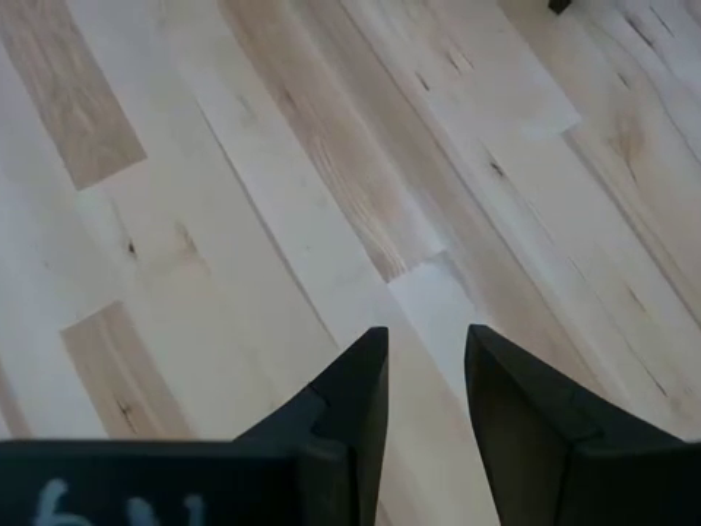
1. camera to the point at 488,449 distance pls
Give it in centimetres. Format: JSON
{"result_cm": 8.6}
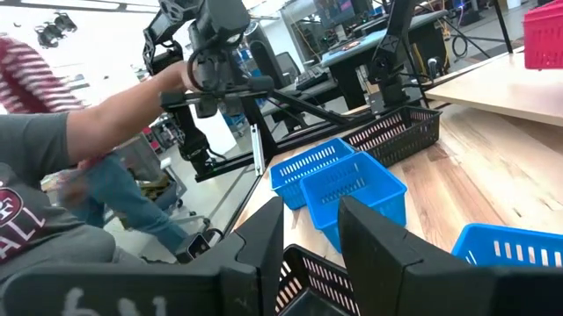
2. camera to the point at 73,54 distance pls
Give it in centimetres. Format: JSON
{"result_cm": 349.6}
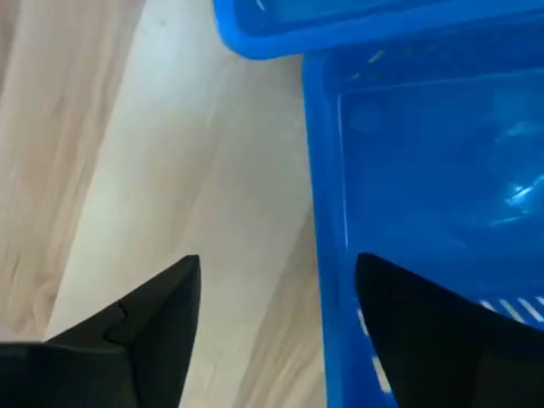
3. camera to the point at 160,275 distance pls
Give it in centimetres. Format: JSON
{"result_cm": 8.8}
